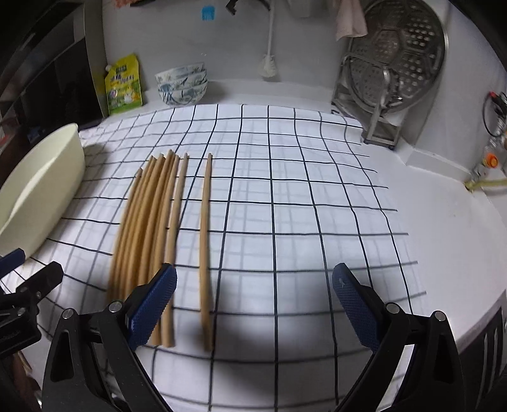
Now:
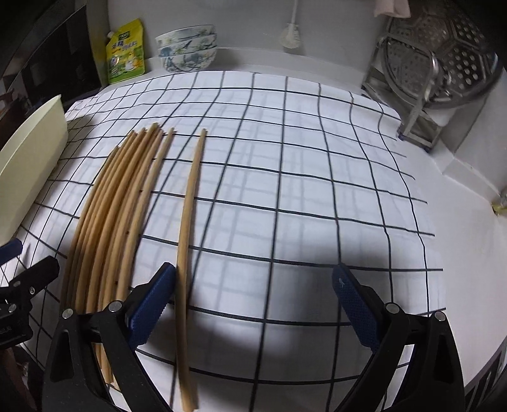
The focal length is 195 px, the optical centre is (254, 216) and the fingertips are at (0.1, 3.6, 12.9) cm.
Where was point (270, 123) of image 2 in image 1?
[259, 145]
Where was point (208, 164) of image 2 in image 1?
[218, 178]
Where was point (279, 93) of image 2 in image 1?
[263, 120]
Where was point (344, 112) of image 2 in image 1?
[315, 129]
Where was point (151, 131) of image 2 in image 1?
[168, 156]
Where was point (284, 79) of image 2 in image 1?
[266, 108]
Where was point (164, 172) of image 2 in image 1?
[187, 185]
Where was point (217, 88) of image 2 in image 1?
[213, 119]
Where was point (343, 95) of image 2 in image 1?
[313, 115]
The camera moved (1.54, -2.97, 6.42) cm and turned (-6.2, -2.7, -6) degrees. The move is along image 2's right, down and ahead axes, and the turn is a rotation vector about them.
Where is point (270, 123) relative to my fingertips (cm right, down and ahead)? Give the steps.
Match in image 1: (259, 145)
Lens distortion: small
Corrected for the turn = (259, 145) rotated by (6.2, 2.7, 6) degrees = (278, 121)
Parallax in x = 278 - 270 = 8 px, too small to triangulate
Estimated depth: about 20.3 cm
Right of the camera: about 1.8 cm
Down from the camera: about -10.5 cm
From the fingertips = (right, down, depth) - fingertips = (1.8, -10.5, 20.3) - (0.1, 3.6, 12.9) = (1.7, -14.1, 7.4) cm
Between the fingers? no
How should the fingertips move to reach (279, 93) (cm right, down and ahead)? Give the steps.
Match in image 1: (263, 120)
Lens distortion: too large to triangulate
Estimated depth: about 23.1 cm
Right of the camera: about 3.4 cm
Down from the camera: about -17.0 cm
From the fingertips = (right, down, depth) - fingertips = (3.4, -17.0, 23.1) - (0.1, 3.6, 12.9) = (3.3, -20.6, 10.2) cm
Between the fingers? no
